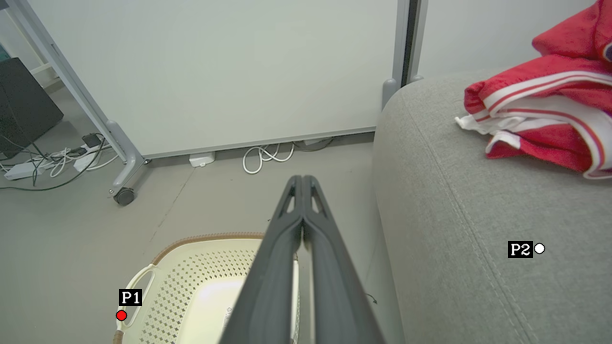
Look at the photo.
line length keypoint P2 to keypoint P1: 53.8 centimeters.
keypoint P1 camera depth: 35.9 centimeters.
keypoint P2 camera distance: 17.0 centimeters.
